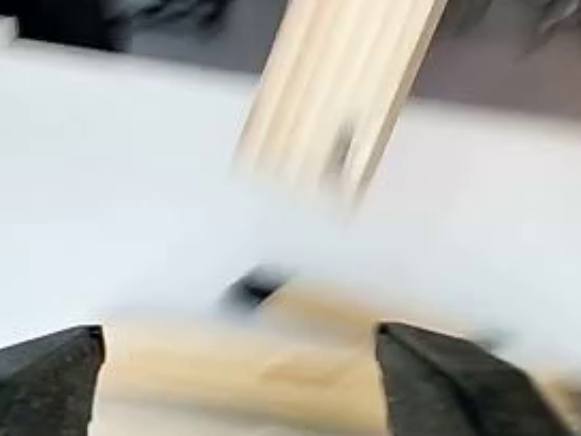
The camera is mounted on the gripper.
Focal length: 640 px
In this image, which is closer: pixel [214, 306] or pixel [58, 353]?
pixel [58, 353]
In this image, which is closer: pixel [556, 424] or pixel [255, 296]?
pixel [556, 424]
What's the camera's distance to pixel [67, 430] (mm)?
80 millimeters
So how far away from us is pixel [445, 366] in this picture (mm)?
77 millimeters
